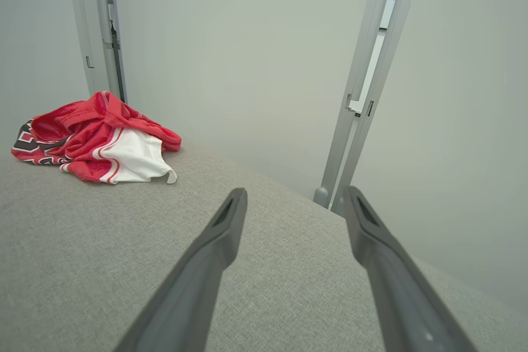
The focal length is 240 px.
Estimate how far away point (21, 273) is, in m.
0.201
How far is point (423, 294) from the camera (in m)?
0.058
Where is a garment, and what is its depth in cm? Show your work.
Position in the image: (99, 139)
Opposite edges: (35, 117), (162, 157)
Span in the image = √((162 - 35)² + (157 - 117)²) = 133 px
Real span ≈ 20.0 cm
Distance from the camera = focal length · real span / span in the image = 240 · 20.0 / 133 = 36.1 cm
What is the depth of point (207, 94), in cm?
83.2
